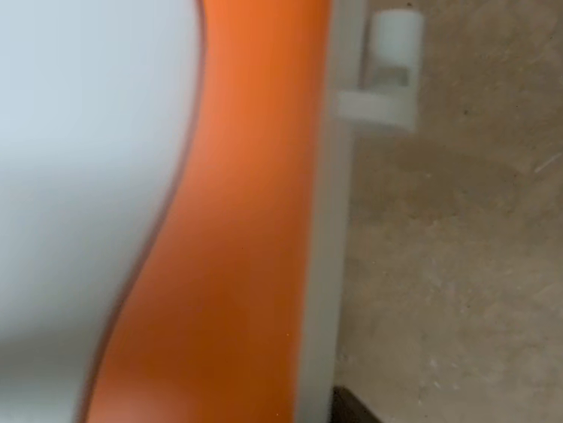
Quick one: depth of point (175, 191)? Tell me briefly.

The range from the camera to point (175, 191) is 80mm.

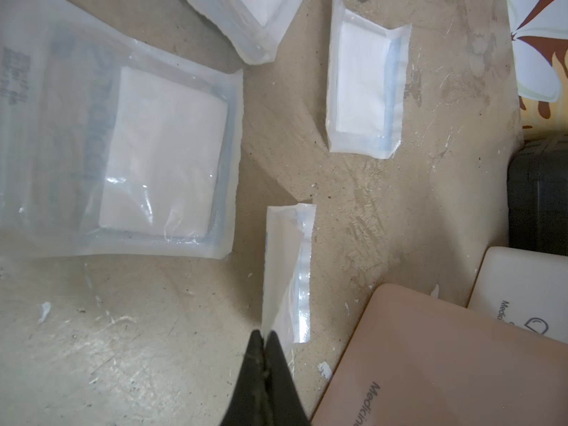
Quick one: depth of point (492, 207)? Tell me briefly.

The range from the camera to point (492, 207) is 383mm.

